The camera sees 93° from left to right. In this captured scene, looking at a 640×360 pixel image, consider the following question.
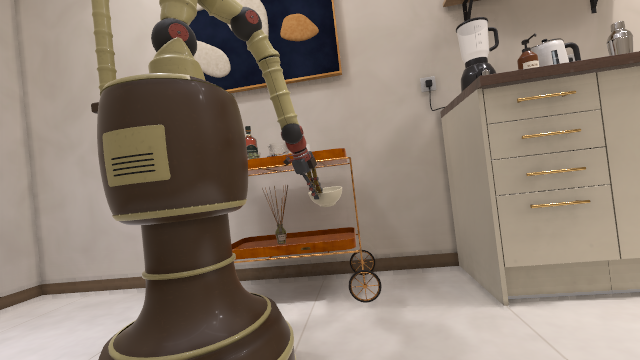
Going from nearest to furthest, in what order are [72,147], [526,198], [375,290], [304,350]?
[304,350]
[526,198]
[375,290]
[72,147]

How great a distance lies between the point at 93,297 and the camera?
77.83 inches

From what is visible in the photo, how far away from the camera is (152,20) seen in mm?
2070

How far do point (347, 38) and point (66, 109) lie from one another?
2033 millimetres

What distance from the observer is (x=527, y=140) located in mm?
1193

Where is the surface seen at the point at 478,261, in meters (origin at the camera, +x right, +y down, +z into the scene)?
(0.750, 0.386, 1.439)

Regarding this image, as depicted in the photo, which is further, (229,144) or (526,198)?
(526,198)

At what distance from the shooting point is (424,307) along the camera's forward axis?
4.176 feet

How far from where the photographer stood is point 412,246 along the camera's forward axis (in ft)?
5.968

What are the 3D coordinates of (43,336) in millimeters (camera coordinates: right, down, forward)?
(-1298, 734, 1426)

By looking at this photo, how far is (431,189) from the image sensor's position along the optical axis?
71.00 inches

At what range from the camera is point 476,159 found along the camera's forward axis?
131.4cm

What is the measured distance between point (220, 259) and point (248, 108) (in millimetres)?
1329

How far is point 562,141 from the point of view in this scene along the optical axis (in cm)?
117.5

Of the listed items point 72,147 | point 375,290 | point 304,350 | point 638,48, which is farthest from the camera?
point 72,147

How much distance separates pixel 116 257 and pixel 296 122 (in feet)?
5.925

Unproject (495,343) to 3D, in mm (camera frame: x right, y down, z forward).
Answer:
(553, 515, 958)

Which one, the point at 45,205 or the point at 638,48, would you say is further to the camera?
the point at 45,205

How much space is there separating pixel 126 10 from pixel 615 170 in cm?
286.4

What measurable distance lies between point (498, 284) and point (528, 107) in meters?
0.716

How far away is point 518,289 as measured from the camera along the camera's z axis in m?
1.257

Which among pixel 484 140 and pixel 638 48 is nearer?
pixel 484 140

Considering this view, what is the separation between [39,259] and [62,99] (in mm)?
1166
